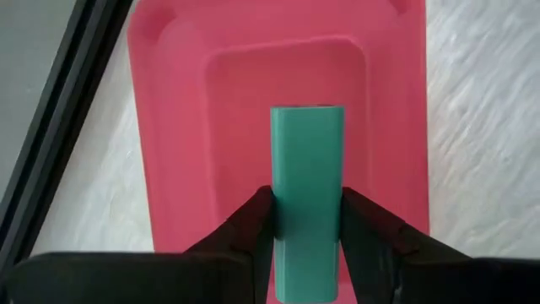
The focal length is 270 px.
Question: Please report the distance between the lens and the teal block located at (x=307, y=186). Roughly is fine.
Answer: It's about 9 centimetres away.

